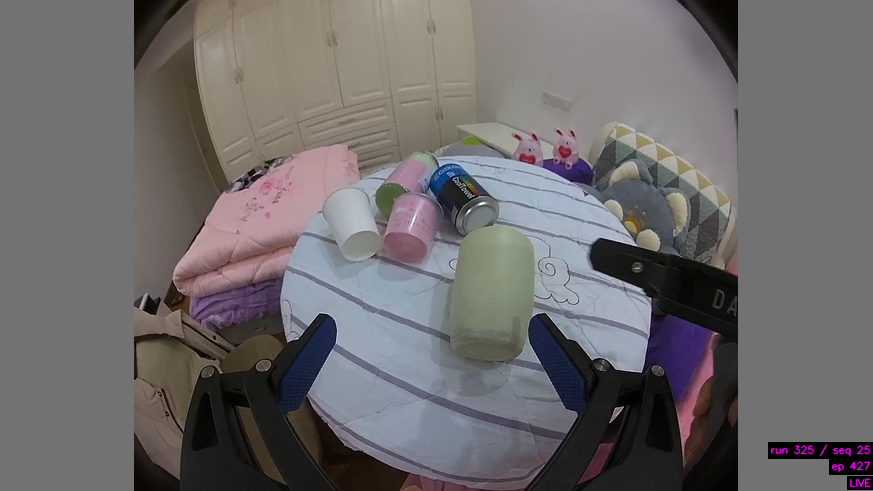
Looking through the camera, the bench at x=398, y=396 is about 168 millimeters away.
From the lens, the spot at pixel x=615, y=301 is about 207 millimeters away.
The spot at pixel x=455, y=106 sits 1812 millimeters from the camera.
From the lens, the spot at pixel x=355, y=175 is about 1096 millimeters away.
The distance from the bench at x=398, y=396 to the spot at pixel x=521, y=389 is 106 millimeters.
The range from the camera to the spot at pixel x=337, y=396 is 167 millimeters.
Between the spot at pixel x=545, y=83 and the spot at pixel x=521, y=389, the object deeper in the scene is the spot at pixel x=545, y=83.
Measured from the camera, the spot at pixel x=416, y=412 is 156 millimeters away.
